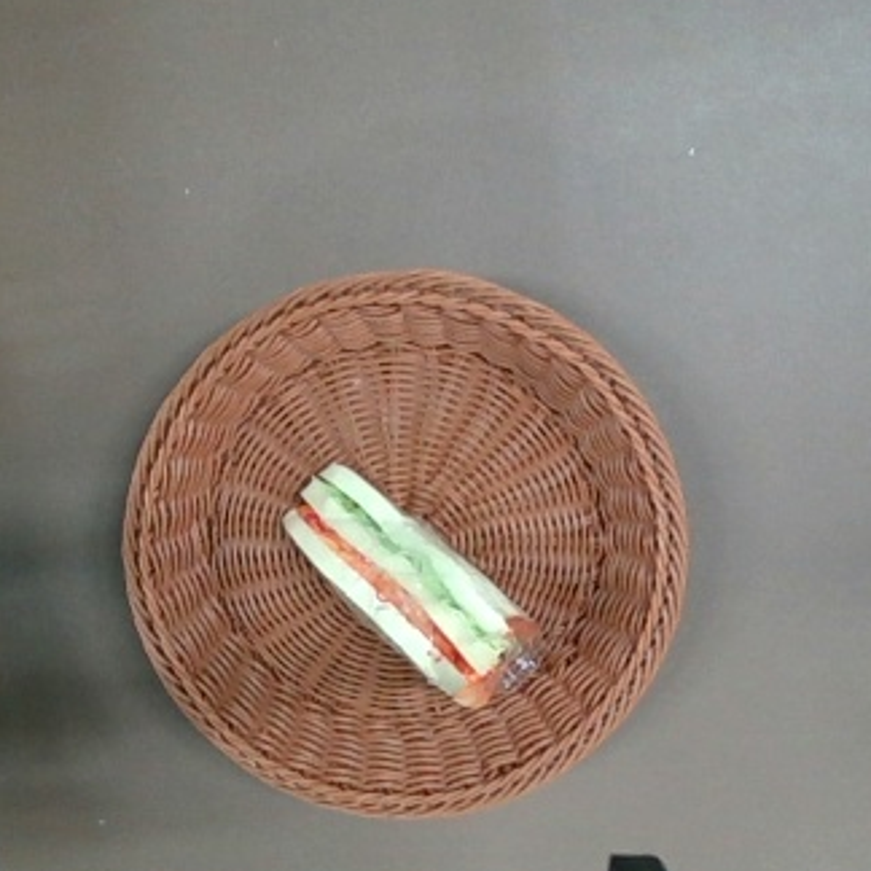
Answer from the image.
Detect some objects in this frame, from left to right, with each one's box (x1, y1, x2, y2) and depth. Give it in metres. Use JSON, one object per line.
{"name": "brown wicker basket", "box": [124, 272, 688, 817], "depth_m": 0.561}
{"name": "wrapped bread", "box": [282, 462, 540, 707], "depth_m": 0.495}

